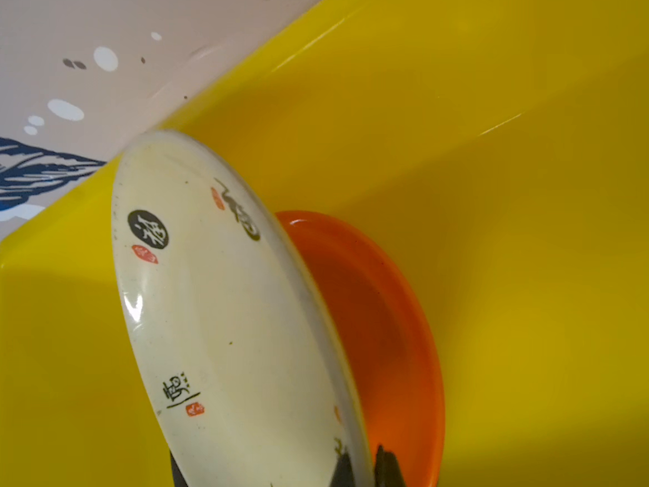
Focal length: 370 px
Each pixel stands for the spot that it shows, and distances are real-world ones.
**how far the spot at pixel (x=420, y=54) from the spot at pixel (x=535, y=14)**
3.9 cm

**Farther one, the spot at pixel (x=535, y=14) or the spot at pixel (x=542, y=161)?**
the spot at pixel (x=542, y=161)

**Hey, which is nearer the camera, the spot at pixel (x=436, y=19) or the spot at pixel (x=559, y=254)?**
the spot at pixel (x=436, y=19)

**In this picture, how far from the camera is the spot at pixel (x=483, y=66)?**
13.4 cm

**Which is the closer of the two, the spot at pixel (x=420, y=54) or the spot at pixel (x=585, y=178)?**
the spot at pixel (x=420, y=54)

**If you measured straight from the spot at pixel (x=483, y=66) to the spot at pixel (x=585, y=178) with a ruler, what would you get?**
6.5 cm

**How far is the spot at pixel (x=542, y=161) located from the spot at pixel (x=436, y=19)?**
8.3 cm

